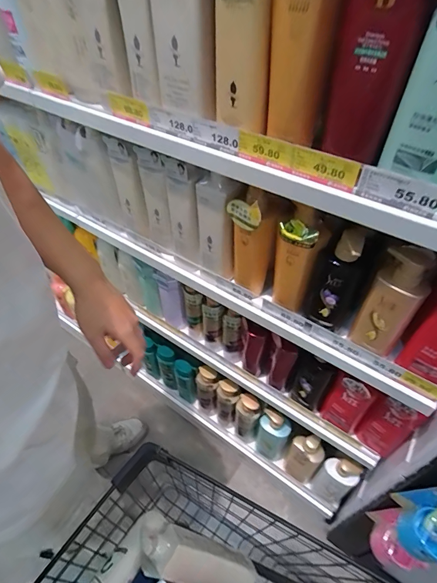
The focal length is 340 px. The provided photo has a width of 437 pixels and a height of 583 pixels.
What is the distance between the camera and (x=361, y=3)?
318 mm

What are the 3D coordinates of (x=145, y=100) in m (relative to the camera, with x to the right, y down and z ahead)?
(-0.117, -0.305, 0.546)

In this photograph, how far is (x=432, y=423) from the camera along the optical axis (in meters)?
0.644

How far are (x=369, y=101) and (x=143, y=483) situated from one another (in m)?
1.070

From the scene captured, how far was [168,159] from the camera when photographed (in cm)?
59.3

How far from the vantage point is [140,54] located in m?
0.505

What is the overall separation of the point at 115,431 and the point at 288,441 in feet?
1.971

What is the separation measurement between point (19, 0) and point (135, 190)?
355mm

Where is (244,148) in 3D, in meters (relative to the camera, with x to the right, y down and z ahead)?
(0.036, -0.202, 0.482)

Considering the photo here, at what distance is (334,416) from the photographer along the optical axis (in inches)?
30.87

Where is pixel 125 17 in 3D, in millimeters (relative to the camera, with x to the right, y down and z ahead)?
(-133, -390, 486)

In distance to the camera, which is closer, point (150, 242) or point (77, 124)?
point (77, 124)

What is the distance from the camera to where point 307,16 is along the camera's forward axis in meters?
0.351

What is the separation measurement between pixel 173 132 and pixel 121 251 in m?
0.442

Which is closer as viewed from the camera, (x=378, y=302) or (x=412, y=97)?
(x=412, y=97)

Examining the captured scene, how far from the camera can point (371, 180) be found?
15.96 inches

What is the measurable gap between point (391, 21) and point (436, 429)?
2.144 feet

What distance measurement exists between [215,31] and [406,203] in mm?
313

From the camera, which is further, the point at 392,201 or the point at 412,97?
the point at 392,201

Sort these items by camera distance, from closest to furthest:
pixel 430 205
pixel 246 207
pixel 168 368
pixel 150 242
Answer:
1. pixel 430 205
2. pixel 246 207
3. pixel 150 242
4. pixel 168 368

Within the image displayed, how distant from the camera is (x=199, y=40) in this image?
436 mm

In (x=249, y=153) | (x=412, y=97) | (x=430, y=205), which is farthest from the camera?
(x=249, y=153)

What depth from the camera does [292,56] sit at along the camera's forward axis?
0.371m
